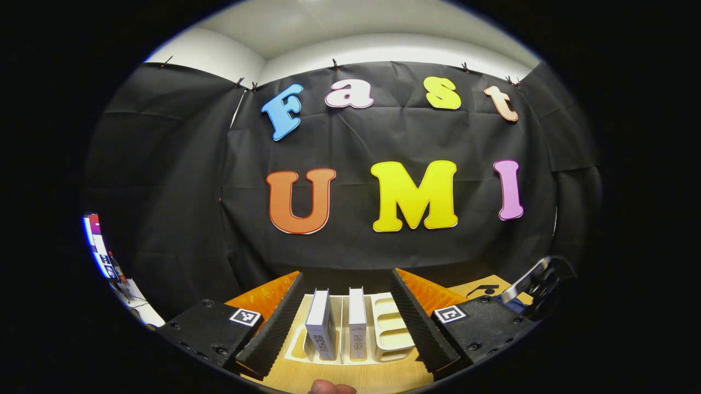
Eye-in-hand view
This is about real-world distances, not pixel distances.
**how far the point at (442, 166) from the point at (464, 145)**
0.161 meters

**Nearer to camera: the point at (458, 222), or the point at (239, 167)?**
The point at (458, 222)

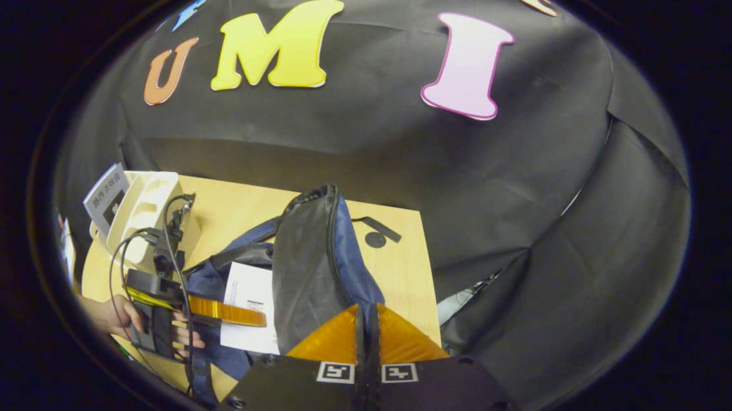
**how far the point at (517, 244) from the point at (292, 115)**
0.808 meters

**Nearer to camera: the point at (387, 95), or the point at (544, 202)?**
The point at (387, 95)

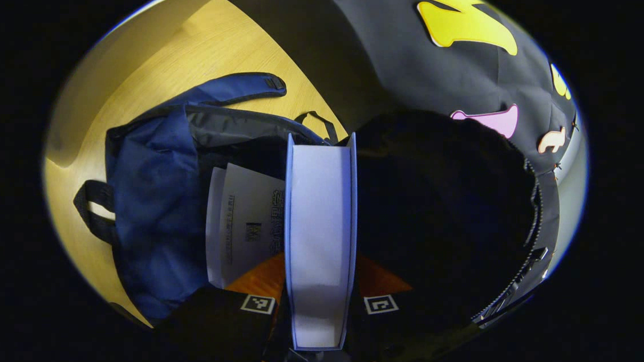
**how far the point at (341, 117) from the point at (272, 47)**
0.351 meters

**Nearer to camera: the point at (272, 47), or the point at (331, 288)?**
The point at (331, 288)

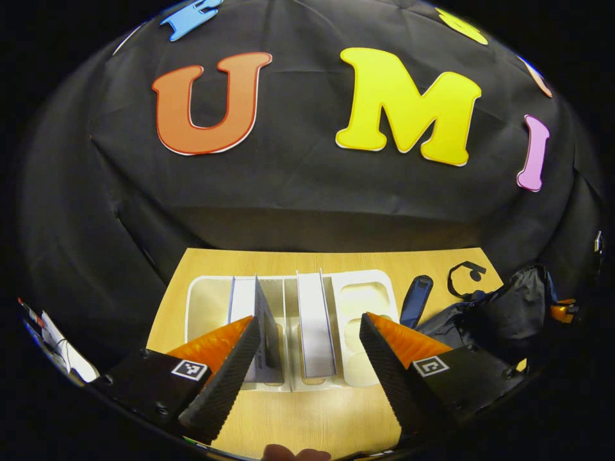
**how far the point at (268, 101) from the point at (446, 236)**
0.638 meters

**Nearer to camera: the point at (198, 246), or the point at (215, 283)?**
The point at (215, 283)

